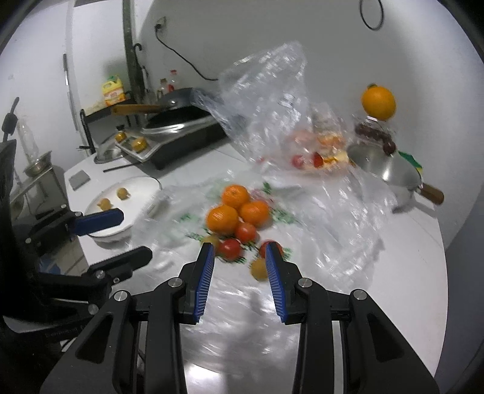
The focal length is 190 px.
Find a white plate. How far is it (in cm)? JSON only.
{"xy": [142, 189], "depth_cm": 35.6}
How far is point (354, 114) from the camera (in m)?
0.456
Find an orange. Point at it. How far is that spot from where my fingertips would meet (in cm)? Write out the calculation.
Where the fingertips would meet: pixel (240, 249), depth: about 12.9 cm
Orange: pixel (222, 219), depth: about 23.7 cm
Ahead = object depth - fingertip depth = 23.7 - 12.9 = 10.8 cm
Right of the fingertips: about -2.2 cm
Down from the fingertips: about -0.9 cm
Straight-line distance = sqrt(ahead^2 + right^2 + down^2) = sqrt(10.8^2 + (-2.2)^2 + (-0.9)^2) = 11.1 cm
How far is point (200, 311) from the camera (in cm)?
6.9
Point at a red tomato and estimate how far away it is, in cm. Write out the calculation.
Location: (246, 233)
Edge pixels: (235, 229), (255, 236)
Size in pixels = sqrt((255 - 235)^2 + (236 - 229)^2) = 21 px
Actual size: about 2.7 cm
Depth = focal length * actual size / size in pixels = 190 * 2.7 / 21 = 24.4 cm
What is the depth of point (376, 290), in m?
0.162
